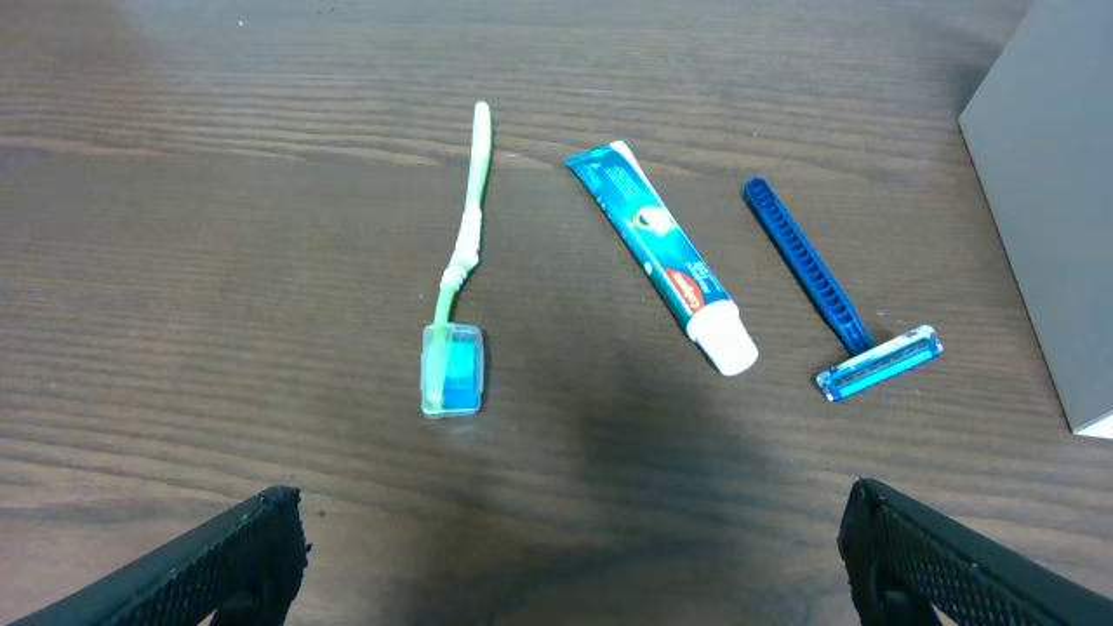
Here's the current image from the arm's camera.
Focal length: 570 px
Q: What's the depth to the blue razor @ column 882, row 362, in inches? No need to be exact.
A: about 8in
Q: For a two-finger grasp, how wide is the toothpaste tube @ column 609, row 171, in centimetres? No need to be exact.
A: about 2cm
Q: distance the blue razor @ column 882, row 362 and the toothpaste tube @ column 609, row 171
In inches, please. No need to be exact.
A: about 6in
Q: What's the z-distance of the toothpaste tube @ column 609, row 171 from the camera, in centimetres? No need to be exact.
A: about 27cm
